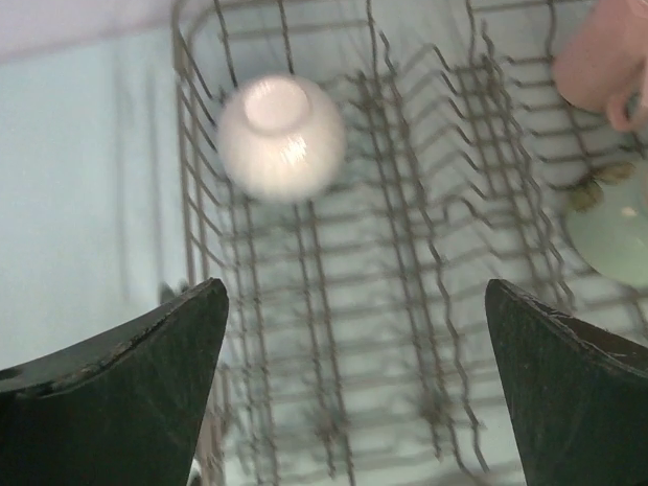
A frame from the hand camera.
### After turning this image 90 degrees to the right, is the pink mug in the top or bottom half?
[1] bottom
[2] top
[1] bottom

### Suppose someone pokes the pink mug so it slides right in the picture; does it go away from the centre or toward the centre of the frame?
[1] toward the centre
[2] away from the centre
[2] away from the centre

